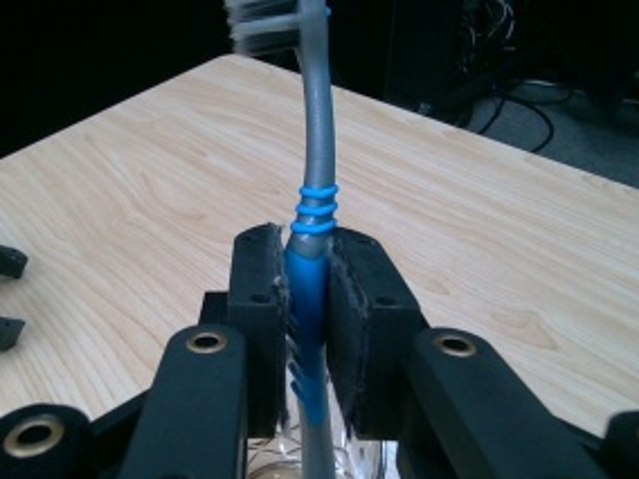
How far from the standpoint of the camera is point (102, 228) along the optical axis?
386mm

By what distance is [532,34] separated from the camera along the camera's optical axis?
1737mm

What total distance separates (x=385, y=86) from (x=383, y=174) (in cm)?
120.4

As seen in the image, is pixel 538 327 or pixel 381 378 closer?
pixel 381 378

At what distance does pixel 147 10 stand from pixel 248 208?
617 millimetres

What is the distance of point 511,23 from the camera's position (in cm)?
165.3

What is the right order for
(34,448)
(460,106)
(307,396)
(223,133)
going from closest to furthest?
(34,448)
(307,396)
(223,133)
(460,106)

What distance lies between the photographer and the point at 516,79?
1.822 meters

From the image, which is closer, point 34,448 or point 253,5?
point 34,448

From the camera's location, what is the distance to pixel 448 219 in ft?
1.237

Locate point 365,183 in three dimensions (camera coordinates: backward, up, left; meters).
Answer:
(-0.414, 0.046, -0.037)

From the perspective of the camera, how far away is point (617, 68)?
137.8 centimetres

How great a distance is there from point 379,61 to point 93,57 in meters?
0.899

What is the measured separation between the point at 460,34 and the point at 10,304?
5.033ft

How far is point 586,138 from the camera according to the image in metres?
1.626

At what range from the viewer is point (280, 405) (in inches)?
3.15

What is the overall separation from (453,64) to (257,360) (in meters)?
1.647

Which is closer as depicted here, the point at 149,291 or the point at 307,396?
the point at 307,396

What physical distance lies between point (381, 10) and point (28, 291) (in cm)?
128.9

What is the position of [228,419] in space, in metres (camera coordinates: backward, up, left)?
(-0.057, -0.021, 0.011)

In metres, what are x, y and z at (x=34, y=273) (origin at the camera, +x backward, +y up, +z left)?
(-0.350, -0.026, 0.218)

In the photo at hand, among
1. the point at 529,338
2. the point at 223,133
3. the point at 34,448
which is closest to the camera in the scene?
the point at 34,448

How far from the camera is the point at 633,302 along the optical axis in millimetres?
316
